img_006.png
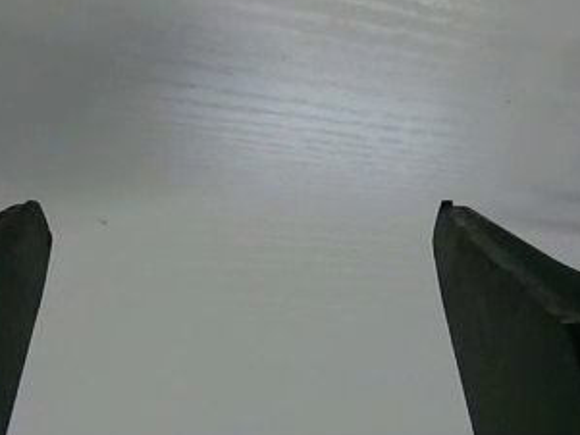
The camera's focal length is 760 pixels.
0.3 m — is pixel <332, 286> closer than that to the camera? yes
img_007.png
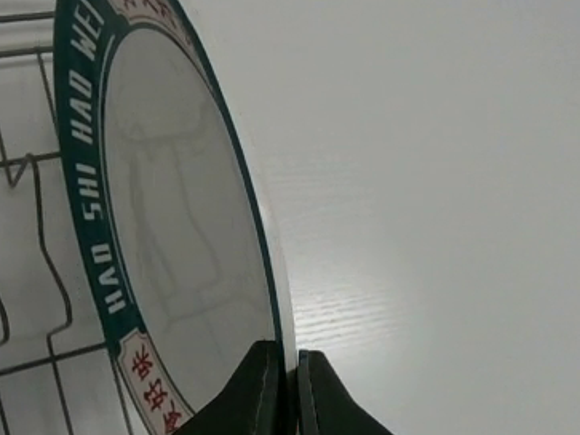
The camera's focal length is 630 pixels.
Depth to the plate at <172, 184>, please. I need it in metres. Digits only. 0.197
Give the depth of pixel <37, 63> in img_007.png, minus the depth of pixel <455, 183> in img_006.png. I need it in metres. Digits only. 0.138
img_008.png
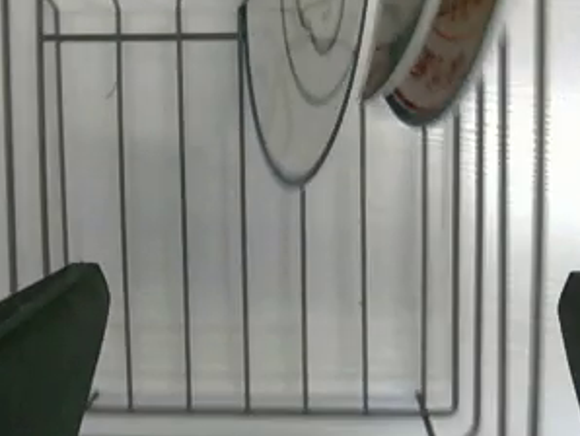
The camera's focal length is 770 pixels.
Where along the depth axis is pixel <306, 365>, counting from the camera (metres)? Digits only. 0.410
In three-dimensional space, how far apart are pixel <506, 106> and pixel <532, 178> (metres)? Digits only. 0.040
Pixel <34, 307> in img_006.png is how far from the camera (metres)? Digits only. 0.142
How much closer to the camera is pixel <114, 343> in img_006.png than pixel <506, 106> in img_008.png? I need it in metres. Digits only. 0.147
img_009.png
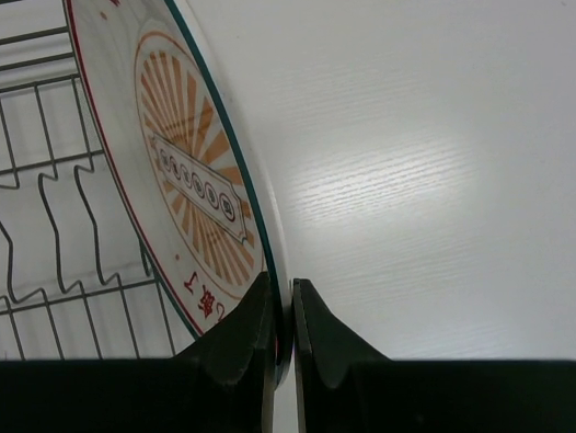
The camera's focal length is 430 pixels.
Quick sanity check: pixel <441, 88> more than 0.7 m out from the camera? no
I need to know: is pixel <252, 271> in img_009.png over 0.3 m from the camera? no
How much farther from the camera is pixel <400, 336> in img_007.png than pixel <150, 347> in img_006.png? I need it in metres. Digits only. 0.175
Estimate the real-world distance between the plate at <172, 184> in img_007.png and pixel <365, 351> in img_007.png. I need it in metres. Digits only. 0.250
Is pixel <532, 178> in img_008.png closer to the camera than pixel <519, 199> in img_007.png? yes
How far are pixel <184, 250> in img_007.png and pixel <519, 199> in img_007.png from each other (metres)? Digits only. 0.340
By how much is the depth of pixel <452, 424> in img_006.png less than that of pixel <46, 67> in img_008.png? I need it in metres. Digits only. 0.097
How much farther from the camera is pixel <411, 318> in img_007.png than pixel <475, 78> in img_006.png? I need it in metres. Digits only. 0.206
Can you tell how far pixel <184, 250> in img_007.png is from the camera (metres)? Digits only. 0.203
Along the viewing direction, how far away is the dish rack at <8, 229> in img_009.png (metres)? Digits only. 0.356
